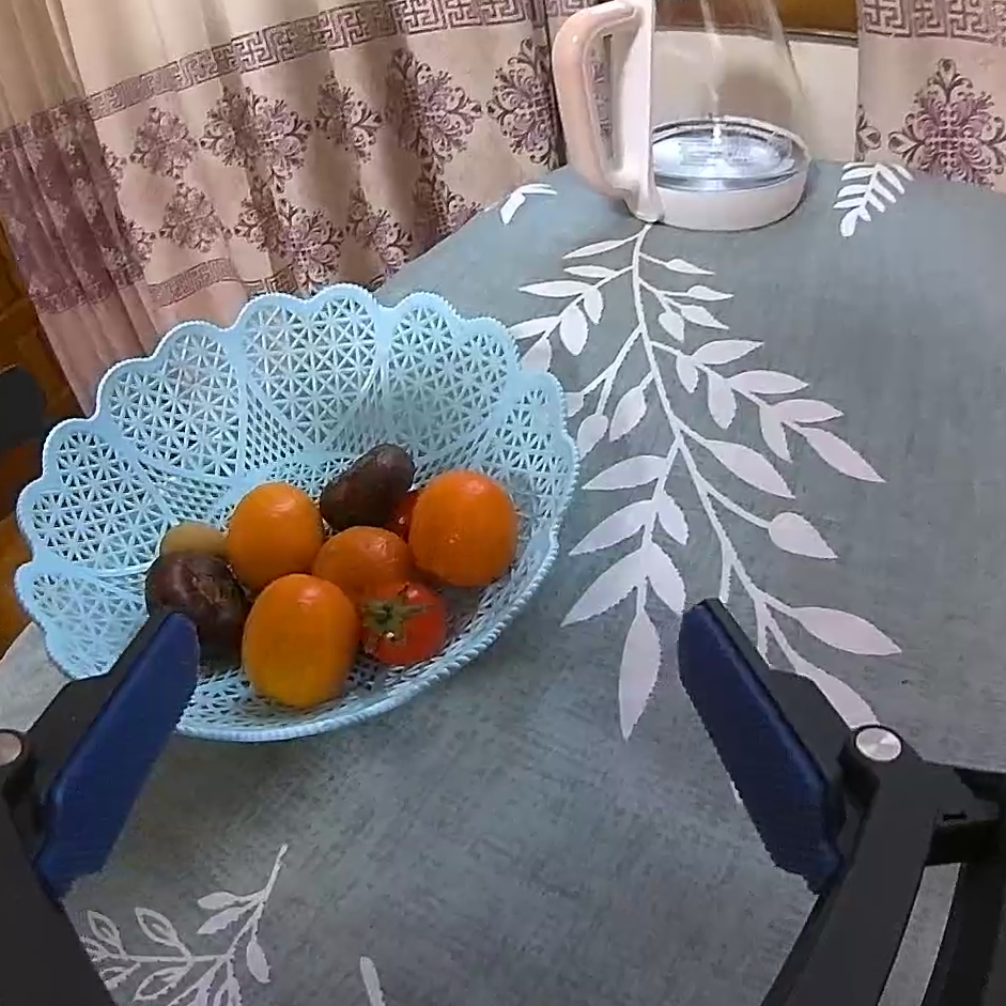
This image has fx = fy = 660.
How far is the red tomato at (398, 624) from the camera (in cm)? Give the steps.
Physical size ≈ 2.6 cm
Edges: (364, 628), (448, 620)
Size in pixels = √((448 - 364)² + (628 - 620)²) = 84 px
Depth = focal length · physical size / size in pixels = 660 · 2.6 / 84 = 20.4 cm
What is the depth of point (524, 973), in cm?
13.1
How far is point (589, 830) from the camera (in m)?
0.16
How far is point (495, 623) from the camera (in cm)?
18.0
